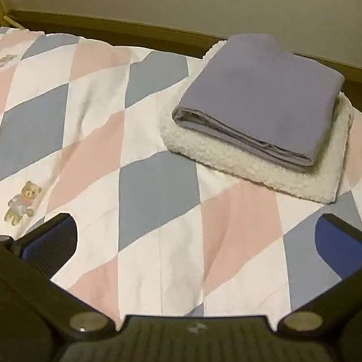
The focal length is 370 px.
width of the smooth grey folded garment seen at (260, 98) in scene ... 21.1 centimeters
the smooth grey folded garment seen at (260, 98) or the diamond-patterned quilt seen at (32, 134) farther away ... the diamond-patterned quilt
